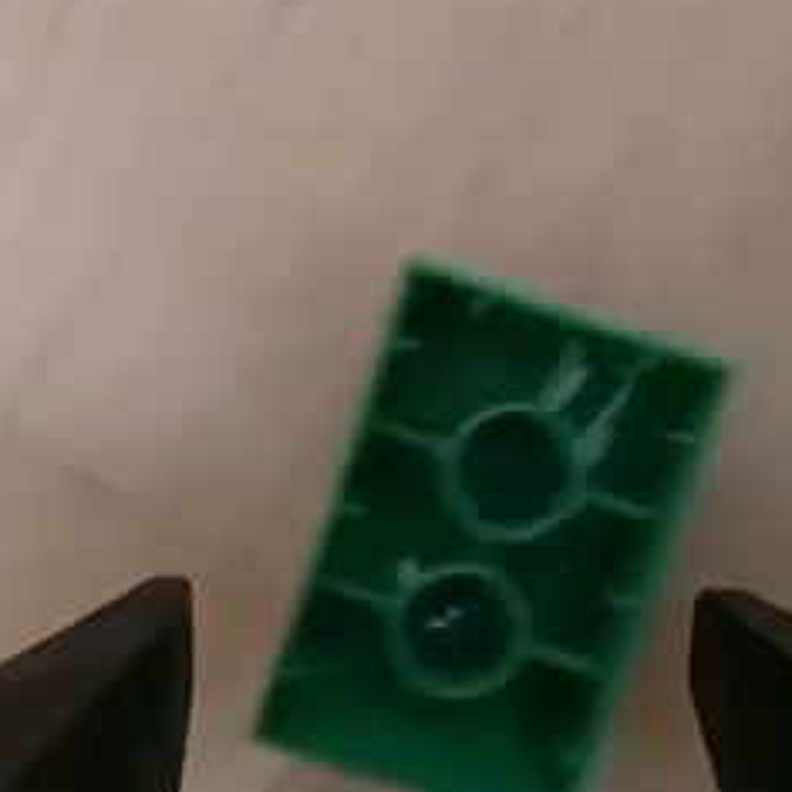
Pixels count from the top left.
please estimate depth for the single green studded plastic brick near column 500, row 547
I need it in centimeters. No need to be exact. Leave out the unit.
12
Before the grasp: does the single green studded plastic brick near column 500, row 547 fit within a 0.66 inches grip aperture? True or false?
false
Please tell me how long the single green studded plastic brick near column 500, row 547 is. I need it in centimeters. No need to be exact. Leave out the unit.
5
